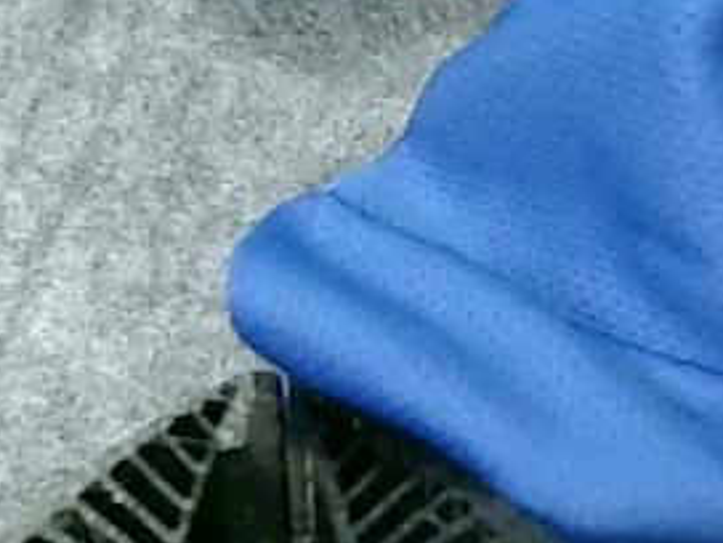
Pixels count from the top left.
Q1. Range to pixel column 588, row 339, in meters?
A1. Approximately 0.109 meters.

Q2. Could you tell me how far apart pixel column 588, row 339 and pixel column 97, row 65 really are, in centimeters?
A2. About 8.0 centimeters apart.

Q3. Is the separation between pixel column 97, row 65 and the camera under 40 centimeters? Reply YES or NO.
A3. YES.

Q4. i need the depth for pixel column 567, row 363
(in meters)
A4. That's 0.108 meters.

